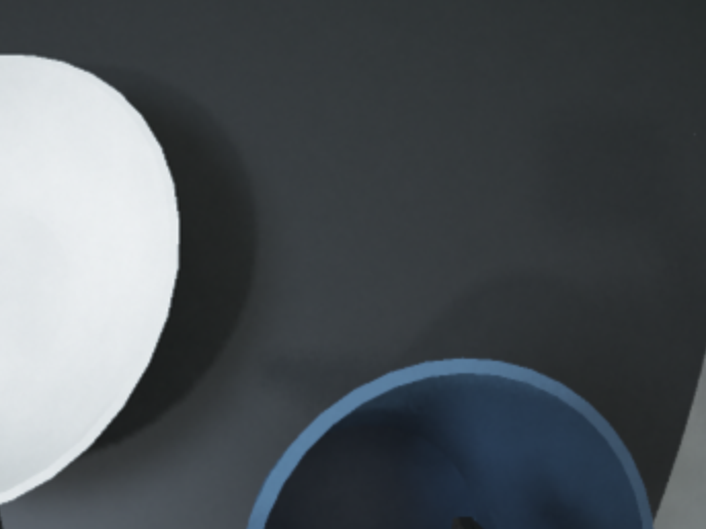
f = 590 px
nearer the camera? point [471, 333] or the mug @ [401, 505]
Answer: mug @ [401, 505]
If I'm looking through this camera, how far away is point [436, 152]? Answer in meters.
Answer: 0.270
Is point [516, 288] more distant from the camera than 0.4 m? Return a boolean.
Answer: False
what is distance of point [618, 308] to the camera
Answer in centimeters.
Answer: 25.6
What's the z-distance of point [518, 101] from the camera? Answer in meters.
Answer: 0.289
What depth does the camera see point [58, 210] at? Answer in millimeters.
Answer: 228
